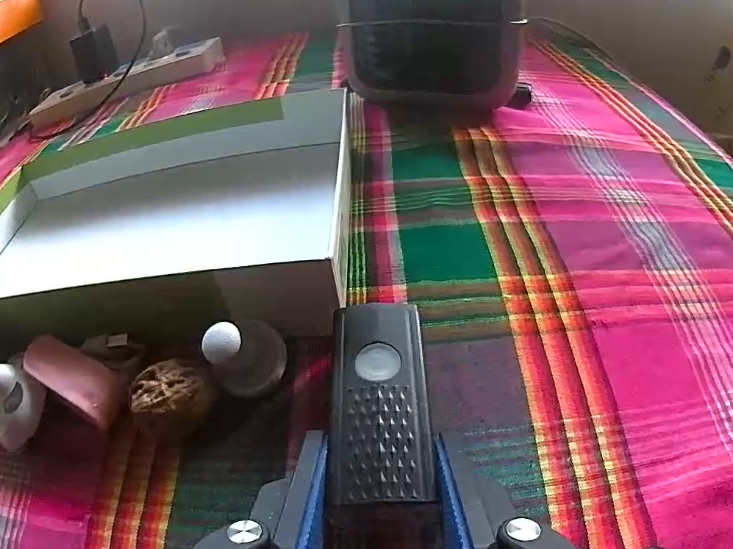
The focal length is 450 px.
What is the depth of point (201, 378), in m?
0.131
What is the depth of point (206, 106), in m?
0.328
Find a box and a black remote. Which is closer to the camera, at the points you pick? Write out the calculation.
Box: pixel (157, 231), depth ~ 21.0 cm
Black remote: pixel (381, 436), depth ~ 11.1 cm
Comparison: 11.1 < 21.0
Closer to the camera: black remote
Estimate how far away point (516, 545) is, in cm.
7.2
